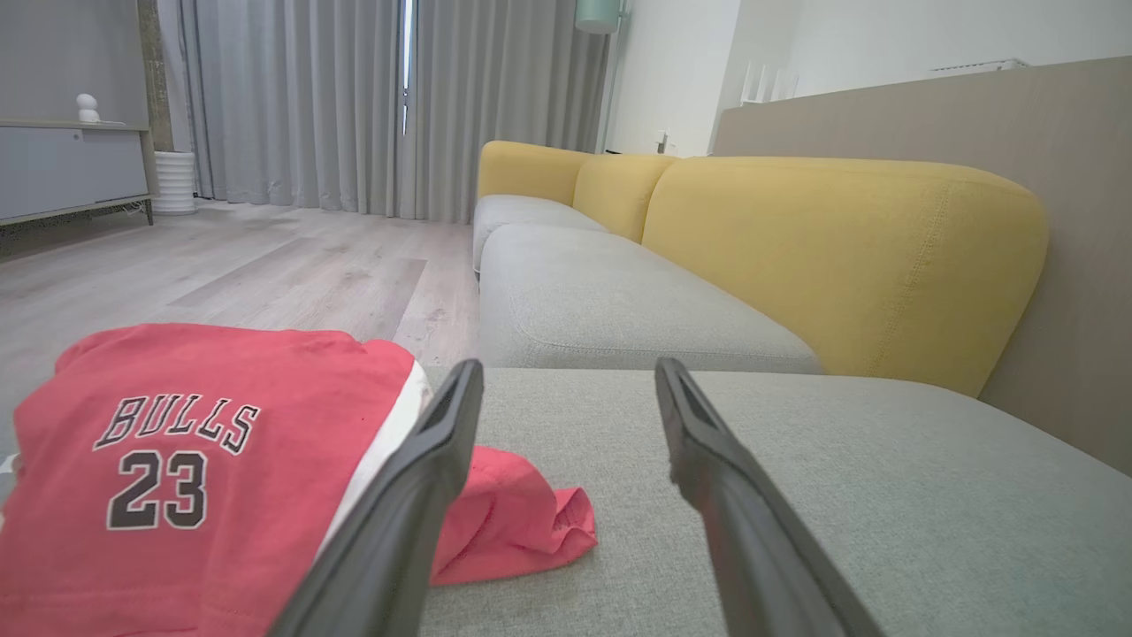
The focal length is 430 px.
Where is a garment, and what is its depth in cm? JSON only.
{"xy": [210, 434], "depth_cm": 17.6}
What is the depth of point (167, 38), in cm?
262.8
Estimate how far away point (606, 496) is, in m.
0.271
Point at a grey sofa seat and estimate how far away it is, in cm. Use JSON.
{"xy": [968, 518], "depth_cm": 29.7}
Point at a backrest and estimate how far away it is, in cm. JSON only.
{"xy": [882, 253], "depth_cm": 71.1}
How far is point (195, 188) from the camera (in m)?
3.066
